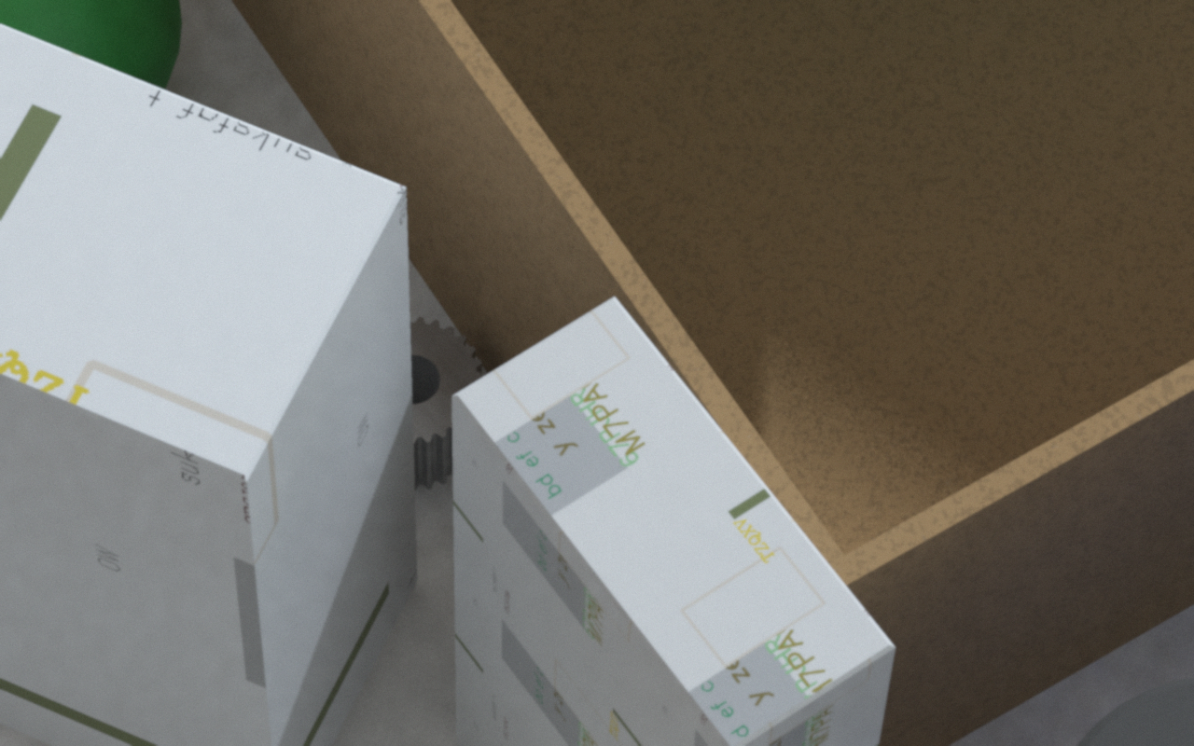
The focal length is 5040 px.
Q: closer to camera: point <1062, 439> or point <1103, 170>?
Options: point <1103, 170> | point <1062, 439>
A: point <1062, 439>
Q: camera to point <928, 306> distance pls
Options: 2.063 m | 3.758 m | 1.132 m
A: 1.132 m
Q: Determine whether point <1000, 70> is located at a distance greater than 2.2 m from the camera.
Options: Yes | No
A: No
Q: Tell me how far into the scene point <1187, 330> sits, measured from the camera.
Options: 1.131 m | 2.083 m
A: 1.131 m
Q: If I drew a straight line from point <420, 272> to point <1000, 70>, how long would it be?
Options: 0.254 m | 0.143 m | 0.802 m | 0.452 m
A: 0.143 m
